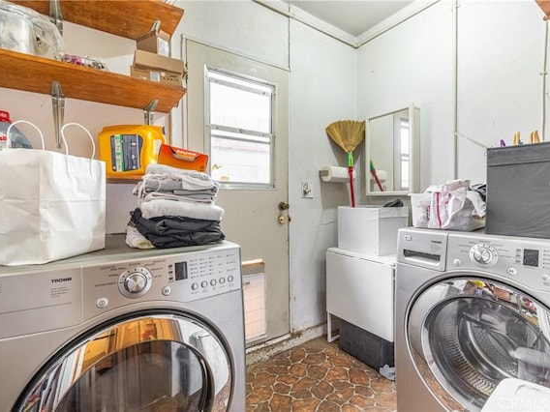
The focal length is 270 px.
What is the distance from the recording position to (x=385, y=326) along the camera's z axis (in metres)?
1.62

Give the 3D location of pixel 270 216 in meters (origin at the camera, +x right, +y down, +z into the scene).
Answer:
(-0.03, 0.07, 1.94)

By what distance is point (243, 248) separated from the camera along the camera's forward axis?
1.81 meters

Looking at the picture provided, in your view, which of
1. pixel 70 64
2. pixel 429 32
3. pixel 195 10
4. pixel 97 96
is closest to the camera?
pixel 70 64

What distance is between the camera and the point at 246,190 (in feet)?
6.01

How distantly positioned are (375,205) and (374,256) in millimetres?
597

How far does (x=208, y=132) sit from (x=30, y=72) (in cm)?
84

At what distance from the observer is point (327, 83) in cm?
224

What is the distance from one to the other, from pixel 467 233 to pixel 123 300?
1.19 metres

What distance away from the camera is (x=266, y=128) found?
6.41ft

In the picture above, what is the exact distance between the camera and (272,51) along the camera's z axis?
1944mm

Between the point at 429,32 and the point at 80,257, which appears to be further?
the point at 429,32

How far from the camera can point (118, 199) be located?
4.47 feet

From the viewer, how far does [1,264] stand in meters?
0.68

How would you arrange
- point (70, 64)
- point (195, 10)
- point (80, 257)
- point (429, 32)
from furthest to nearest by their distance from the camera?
point (429, 32), point (195, 10), point (70, 64), point (80, 257)

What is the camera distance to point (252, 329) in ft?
5.99

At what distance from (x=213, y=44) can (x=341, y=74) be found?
45.2 inches

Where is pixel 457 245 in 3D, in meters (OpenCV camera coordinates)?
(0.68, 0.15, 1.02)

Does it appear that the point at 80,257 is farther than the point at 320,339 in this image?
No

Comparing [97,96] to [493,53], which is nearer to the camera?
[97,96]

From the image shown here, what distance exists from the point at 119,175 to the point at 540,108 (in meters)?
2.16

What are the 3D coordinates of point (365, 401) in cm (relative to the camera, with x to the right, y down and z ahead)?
(48, 105, 146)

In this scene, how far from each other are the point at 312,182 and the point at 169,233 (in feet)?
4.70
